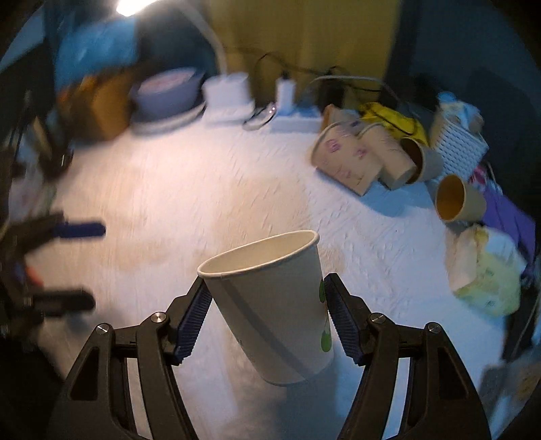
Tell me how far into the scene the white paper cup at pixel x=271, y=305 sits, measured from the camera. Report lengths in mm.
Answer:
The distance from the camera to the white paper cup at pixel x=271, y=305 is 85 millimetres.
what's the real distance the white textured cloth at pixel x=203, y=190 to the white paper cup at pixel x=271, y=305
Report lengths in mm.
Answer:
A string stretched from the white textured cloth at pixel x=203, y=190 to the white paper cup at pixel x=271, y=305 would measure 208 millimetres.
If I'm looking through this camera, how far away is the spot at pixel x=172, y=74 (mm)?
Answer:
From the look of it, the spot at pixel x=172, y=74 is 352 millimetres from the camera.
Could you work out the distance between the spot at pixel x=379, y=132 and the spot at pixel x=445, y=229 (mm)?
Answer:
The Euclidean distance from the spot at pixel x=379, y=132 to the spot at pixel x=445, y=229 measures 170 millimetres.
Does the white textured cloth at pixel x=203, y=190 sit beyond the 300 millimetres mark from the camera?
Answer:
No.
